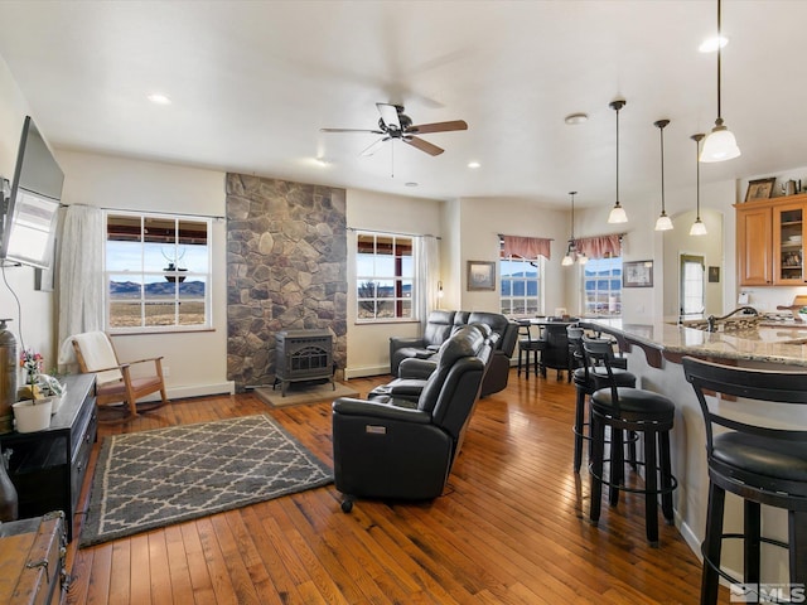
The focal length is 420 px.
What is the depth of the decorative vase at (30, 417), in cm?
228.7
